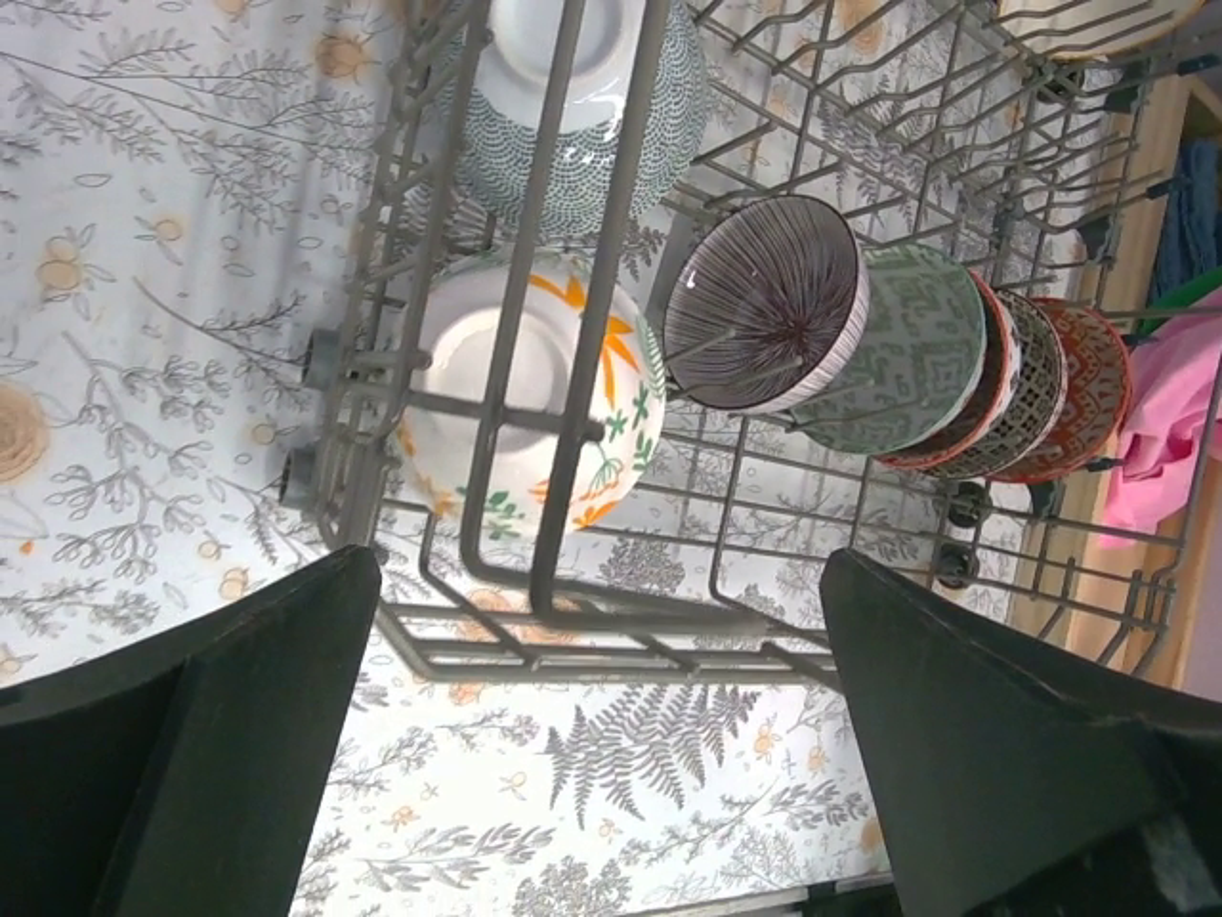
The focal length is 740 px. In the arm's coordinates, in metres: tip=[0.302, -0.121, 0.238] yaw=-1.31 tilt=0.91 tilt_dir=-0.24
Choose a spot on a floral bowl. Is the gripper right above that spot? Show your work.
Floral bowl: at (434, 440)
Going straight down, the gripper lands at: (348, 461)
Error right in the image ≈ 0.010 m
Error up in the image ≈ 0.016 m
Image right, in the arm's axes = (cos(yaw), sin(yaw)) = (cos(-1.31), sin(-1.31)) = (0.258, -0.966)
Image up, in the arm's axes = (-sin(yaw), cos(yaw)) = (0.966, 0.258)
Move = error right × image right + error up × image up = 0.010 × (0.258, -0.966) + 0.016 × (0.966, 0.258) = (0.018, -0.006) m
Target = tip + move = (0.302, -0.121) + (0.018, -0.006) = (0.320, -0.127) m
Distance to move = √(0.018² + (-0.006)²) = 0.019 m
Lined up (within 0.02 m)? 0.019 < 0.02, so yes
